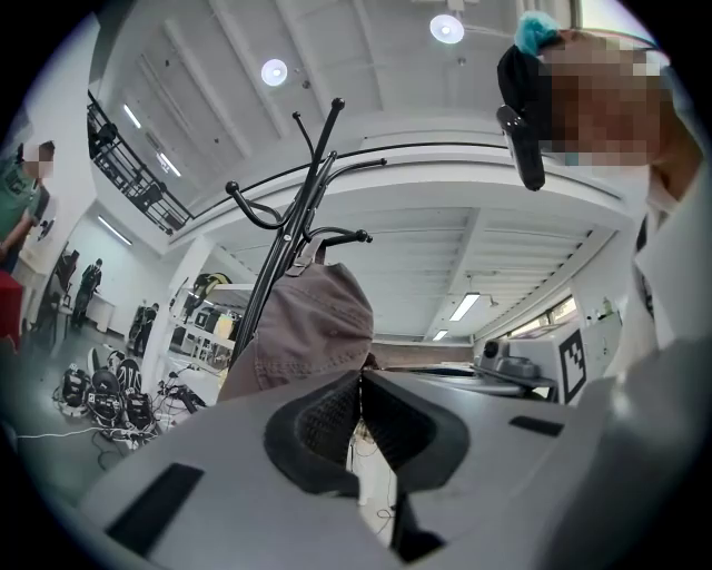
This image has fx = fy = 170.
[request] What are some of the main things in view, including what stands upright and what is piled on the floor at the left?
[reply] Coat rack, hanging cloth item, backpacks, people, ceiling lights
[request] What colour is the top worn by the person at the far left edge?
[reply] The person's top is green.
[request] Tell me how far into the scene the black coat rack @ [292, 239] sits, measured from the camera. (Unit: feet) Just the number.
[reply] 0.9
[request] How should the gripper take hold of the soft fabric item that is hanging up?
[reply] Pinch the fabric gently, lift it off the hook
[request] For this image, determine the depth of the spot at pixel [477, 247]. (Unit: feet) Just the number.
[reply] 6.2
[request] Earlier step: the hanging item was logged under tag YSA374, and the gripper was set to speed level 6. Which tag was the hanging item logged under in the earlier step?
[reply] The hanging item was logged under tag YSA374.
